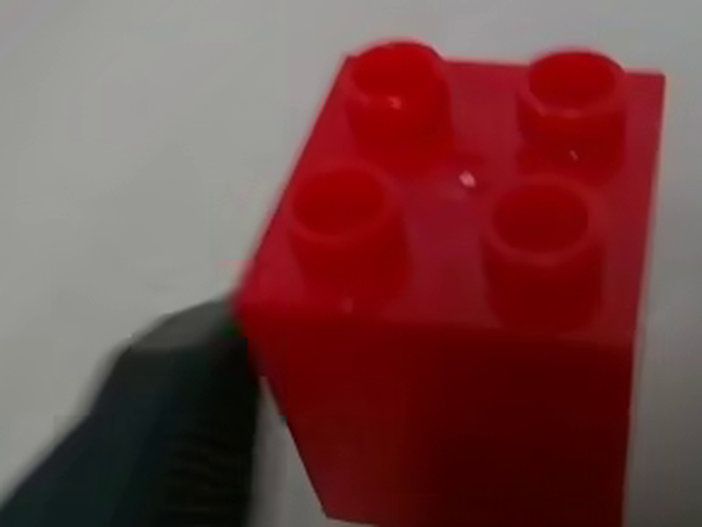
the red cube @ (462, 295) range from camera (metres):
0.07
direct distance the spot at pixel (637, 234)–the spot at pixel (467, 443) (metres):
0.02
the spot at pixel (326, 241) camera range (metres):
0.07
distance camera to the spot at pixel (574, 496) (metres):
0.08
